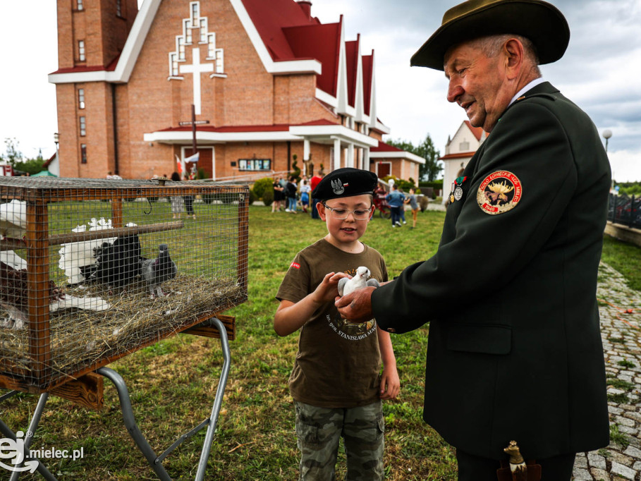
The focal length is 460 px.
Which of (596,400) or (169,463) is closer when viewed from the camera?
(596,400)

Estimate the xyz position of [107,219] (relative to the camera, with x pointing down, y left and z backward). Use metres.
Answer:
(-0.11, 1.14, -2.46)

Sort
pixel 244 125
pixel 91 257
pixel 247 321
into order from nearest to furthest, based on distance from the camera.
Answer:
1. pixel 91 257
2. pixel 247 321
3. pixel 244 125

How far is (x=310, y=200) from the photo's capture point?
2313cm

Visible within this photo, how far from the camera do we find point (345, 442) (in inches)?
93.4

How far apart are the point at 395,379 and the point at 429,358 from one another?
0.73 m

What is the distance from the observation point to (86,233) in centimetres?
196

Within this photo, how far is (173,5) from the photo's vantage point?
33660mm

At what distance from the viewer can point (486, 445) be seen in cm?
146

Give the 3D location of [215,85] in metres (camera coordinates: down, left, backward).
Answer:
(-11.00, 7.47, -32.60)

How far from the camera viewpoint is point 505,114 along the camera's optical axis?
145 centimetres

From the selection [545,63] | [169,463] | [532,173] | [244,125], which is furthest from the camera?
[244,125]

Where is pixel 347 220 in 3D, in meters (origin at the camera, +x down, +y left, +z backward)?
(-0.10, -0.13, -2.24)

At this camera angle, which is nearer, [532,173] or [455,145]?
[532,173]

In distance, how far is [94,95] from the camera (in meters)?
34.8

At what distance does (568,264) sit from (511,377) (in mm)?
391

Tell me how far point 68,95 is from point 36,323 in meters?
40.3

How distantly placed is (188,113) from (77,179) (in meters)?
33.9

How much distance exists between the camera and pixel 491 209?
1.35m

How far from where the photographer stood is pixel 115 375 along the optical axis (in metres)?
1.77

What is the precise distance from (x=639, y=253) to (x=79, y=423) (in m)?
14.5

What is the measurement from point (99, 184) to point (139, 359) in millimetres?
3062

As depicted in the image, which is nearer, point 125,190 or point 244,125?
point 125,190
